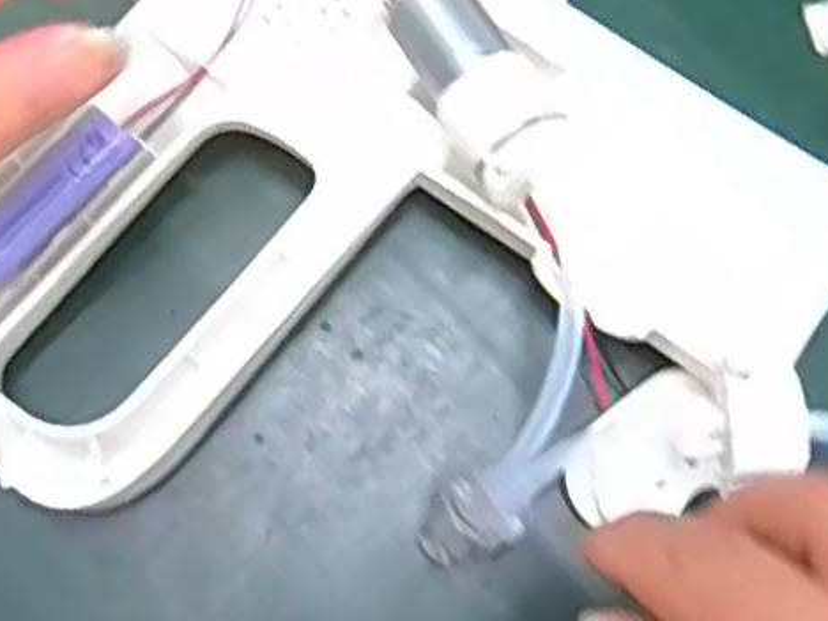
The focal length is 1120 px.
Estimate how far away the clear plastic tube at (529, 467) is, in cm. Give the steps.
Edges: (582, 306), (436, 565)
Physical size ~ 7.1 cm
Apparent size = sqrt((582 - 436)**2 + (565 - 306)**2) = 297 px
Distance = focal length * physical size / apparent size = 1120 * 7.1 / 297 = 26.8 cm
